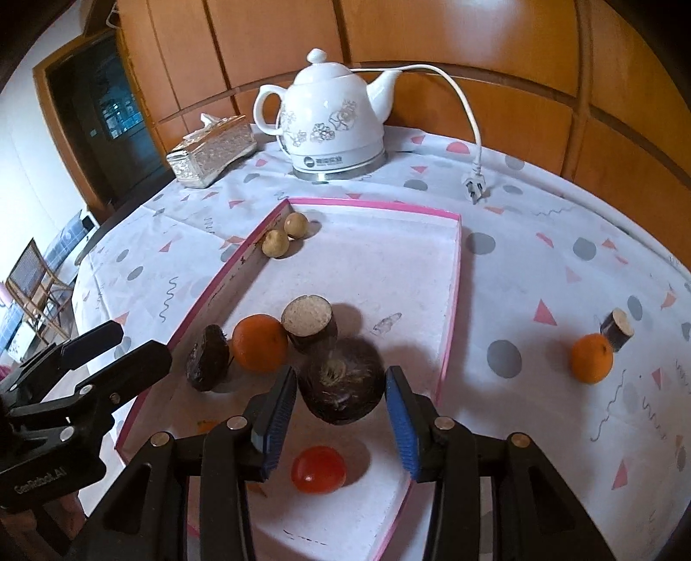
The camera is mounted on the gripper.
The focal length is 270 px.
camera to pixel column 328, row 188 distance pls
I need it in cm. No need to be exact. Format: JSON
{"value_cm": 33}
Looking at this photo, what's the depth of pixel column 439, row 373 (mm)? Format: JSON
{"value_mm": 141}
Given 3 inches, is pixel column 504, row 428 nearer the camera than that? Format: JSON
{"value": false}
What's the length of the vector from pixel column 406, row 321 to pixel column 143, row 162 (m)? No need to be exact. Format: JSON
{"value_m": 4.33}
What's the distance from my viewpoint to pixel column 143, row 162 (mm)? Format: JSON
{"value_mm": 2679}
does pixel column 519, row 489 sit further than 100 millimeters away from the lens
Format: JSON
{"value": false}
